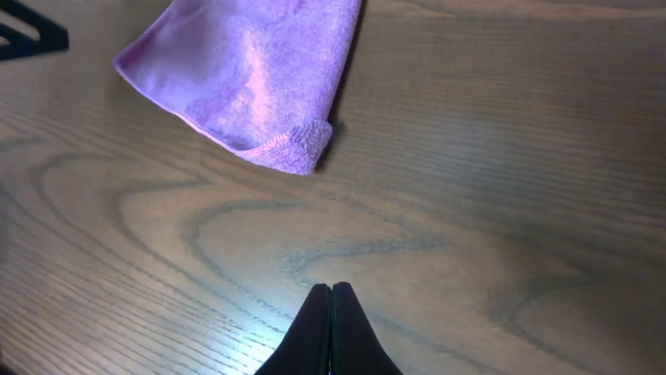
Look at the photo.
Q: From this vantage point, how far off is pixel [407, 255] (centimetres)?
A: 22.8 cm
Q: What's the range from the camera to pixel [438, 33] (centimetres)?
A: 27.1 cm
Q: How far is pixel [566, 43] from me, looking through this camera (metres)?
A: 0.242 m
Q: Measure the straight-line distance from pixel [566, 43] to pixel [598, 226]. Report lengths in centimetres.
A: 13.3 cm
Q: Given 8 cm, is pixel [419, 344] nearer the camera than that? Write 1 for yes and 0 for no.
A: 0
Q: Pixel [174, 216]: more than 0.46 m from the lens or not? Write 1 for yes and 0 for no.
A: 0
